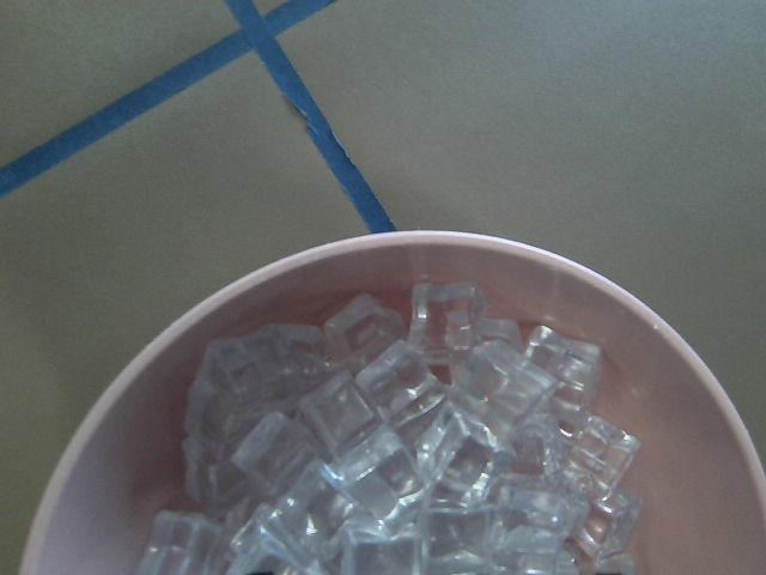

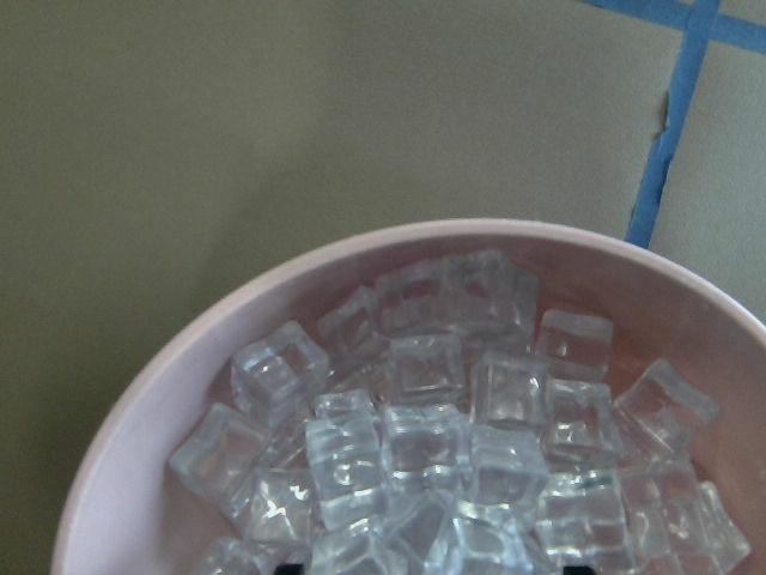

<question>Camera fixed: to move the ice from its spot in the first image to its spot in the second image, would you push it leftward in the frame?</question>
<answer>no</answer>
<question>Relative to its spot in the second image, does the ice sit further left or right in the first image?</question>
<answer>left</answer>
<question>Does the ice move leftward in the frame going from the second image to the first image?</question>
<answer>yes</answer>
